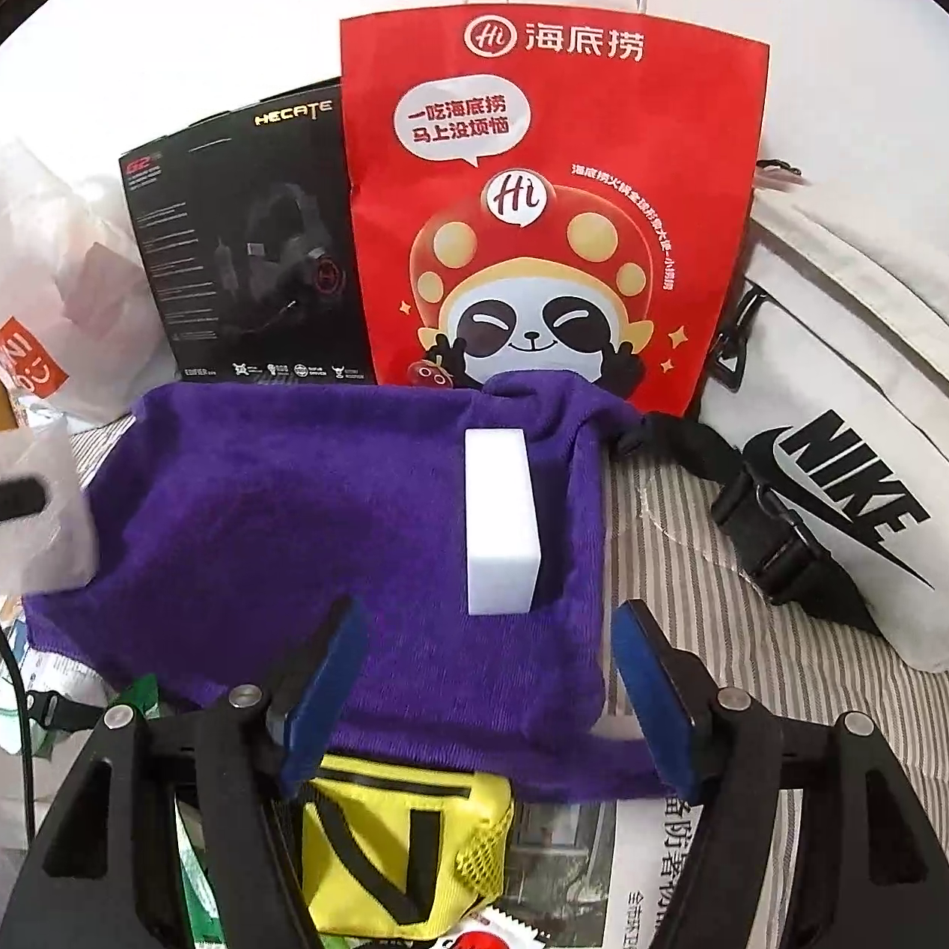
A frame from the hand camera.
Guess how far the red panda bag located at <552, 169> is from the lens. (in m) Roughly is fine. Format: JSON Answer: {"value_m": 0.20}
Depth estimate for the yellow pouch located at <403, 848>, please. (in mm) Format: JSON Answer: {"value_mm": 121}
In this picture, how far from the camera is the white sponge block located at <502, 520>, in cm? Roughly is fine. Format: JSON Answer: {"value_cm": 20}
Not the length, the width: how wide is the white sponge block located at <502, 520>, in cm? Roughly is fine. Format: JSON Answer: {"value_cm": 3}
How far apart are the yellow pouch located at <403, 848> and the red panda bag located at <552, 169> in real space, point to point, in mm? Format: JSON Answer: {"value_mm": 314}
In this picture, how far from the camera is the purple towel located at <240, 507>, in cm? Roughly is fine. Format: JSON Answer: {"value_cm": 26}
